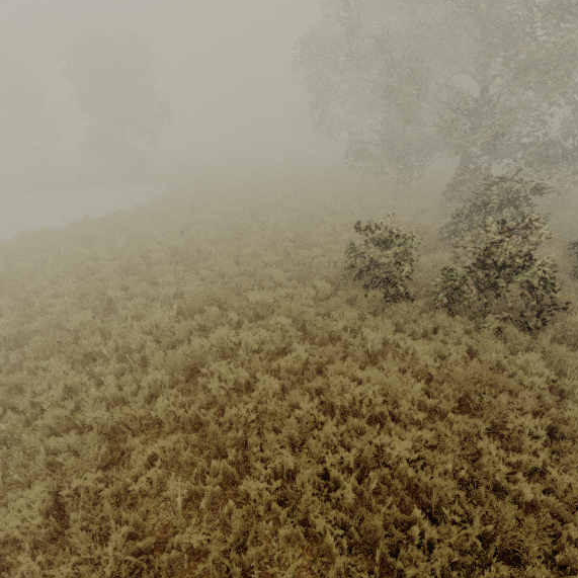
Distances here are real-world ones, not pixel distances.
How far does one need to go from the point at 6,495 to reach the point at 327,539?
4805mm

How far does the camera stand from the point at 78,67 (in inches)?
1109

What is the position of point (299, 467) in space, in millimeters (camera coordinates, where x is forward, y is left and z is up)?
(4873, -158, -2713)

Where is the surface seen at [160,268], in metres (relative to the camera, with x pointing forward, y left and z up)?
(11.08, 4.36, 0.68)

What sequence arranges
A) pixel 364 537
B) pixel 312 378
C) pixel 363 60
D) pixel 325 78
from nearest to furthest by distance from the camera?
pixel 364 537 < pixel 312 378 < pixel 363 60 < pixel 325 78

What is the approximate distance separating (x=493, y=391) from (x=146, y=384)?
640 centimetres

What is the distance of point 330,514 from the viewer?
4.31m

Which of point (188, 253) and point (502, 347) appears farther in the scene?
point (188, 253)

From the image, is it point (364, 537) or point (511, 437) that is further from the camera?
point (511, 437)

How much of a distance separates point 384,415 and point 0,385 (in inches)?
303

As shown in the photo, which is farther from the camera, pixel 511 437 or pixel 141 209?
pixel 141 209

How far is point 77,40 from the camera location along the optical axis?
92.6ft

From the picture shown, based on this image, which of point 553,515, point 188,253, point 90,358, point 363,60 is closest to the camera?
point 553,515

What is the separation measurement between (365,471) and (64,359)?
662 cm

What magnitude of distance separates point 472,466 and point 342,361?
110 inches

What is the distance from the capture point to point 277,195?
851 inches

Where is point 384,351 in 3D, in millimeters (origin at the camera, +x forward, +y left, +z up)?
(7530, -2233, -1472)

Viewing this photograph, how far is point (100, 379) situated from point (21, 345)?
3.00m

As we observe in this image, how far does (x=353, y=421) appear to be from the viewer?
5480mm

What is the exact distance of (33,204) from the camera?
23.0 metres

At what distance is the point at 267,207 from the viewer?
19.0m
